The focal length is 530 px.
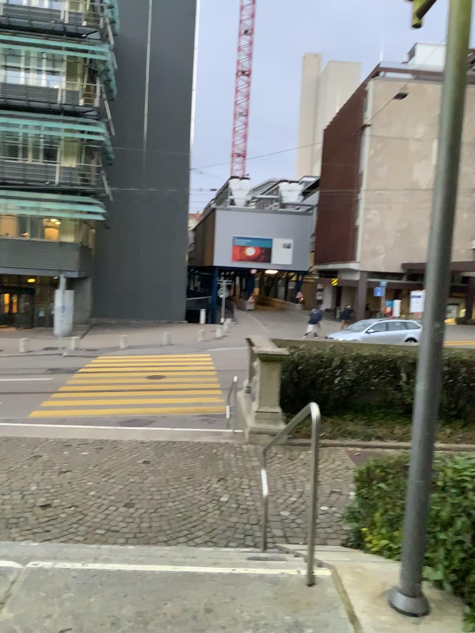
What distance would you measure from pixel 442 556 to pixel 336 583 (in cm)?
65

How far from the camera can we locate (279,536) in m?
4.72

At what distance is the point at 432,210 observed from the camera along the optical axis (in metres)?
2.55

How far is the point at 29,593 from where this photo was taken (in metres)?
2.61

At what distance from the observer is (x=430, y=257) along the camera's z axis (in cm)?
256

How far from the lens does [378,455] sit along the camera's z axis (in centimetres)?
451

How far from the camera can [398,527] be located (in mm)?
3789

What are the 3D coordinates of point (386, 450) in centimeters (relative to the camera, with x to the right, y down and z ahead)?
(128, 120, 450)

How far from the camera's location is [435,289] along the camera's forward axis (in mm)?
2555

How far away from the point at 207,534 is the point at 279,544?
650 millimetres

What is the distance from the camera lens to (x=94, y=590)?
266 cm

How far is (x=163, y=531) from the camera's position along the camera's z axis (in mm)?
4348

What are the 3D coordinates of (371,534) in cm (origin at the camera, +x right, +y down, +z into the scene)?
(99, 165, 386)

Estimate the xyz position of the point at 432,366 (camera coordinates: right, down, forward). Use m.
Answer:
(0.97, 0.28, 2.59)
